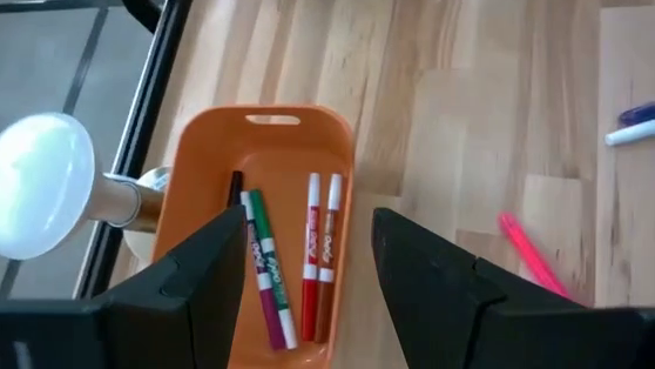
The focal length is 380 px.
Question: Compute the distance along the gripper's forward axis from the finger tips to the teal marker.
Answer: 0.217 meters

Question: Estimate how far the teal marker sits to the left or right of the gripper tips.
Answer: left 0.033 meters

